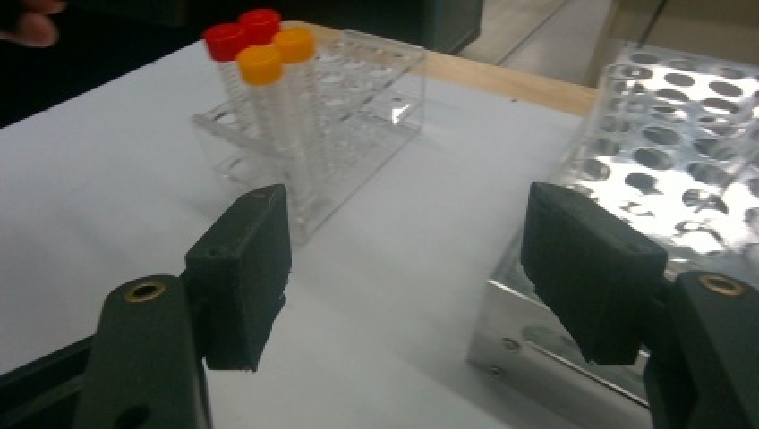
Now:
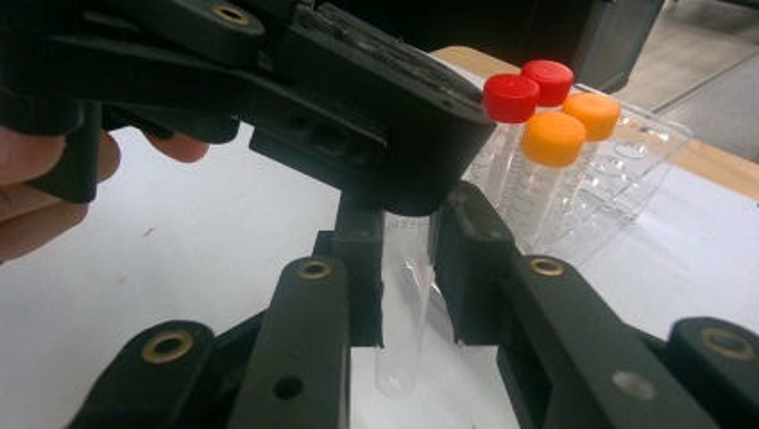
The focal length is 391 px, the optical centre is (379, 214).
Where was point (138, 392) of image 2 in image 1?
on the gripper
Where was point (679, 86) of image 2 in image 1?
[525, 28]
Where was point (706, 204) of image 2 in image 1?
[476, 108]
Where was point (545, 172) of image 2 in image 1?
[262, 91]
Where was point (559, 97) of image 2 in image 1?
[268, 35]
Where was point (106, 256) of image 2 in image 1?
out of view
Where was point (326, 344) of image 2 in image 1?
on the gripper
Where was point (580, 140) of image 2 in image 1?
[278, 62]
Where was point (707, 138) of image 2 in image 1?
[554, 68]
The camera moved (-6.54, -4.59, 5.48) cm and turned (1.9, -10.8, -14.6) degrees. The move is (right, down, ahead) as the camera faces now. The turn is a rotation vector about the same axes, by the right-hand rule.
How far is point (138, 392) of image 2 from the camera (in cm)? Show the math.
Same point in image 1: it moves with the camera, so can't triangulate
Estimated depth ≈ 4.8 cm
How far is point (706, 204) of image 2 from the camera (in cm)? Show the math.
Same point in image 1: (476, 108)
Lens distortion: small
Corrected for the turn = (476, 108) rotated by (-1.9, 10.8, 14.6) degrees = (582, 154)
Parallax in x = 582 - 706 = -124 px
Pixels from centre = 582 - 379 = 203 px
Depth = (focal length * move right - pixels from centre * move ahead) / parallax = (391 * (-6.54) - 203 * 5.48) / (-124) = (-2557.14 - 1112.44) / (-124) = -3669.58 / (-124) = 29.6 cm
